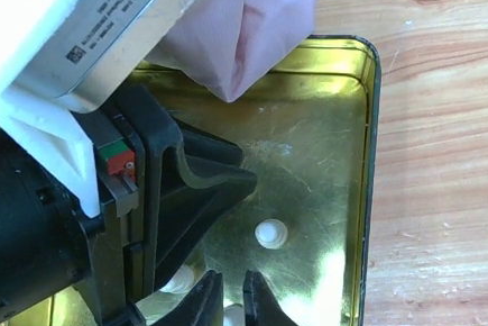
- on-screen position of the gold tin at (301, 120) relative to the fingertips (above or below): above
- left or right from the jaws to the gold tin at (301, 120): right
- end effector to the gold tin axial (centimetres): 12.9
